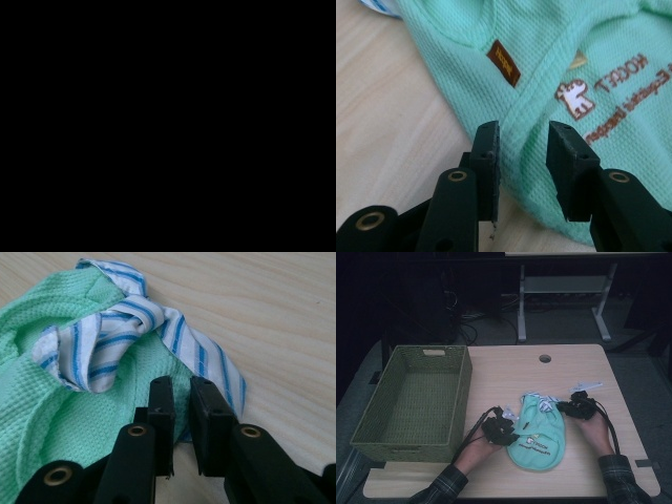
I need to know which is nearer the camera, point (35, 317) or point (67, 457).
point (67, 457)
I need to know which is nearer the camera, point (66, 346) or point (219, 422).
point (219, 422)
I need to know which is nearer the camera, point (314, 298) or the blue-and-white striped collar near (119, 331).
the blue-and-white striped collar near (119, 331)
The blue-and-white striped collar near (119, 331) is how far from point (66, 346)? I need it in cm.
2.4 cm
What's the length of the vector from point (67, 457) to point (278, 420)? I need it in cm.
10.1 cm
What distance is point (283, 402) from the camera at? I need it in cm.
12.2 cm
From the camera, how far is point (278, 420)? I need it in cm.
11.8 cm
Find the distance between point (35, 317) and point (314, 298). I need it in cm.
17.7 cm
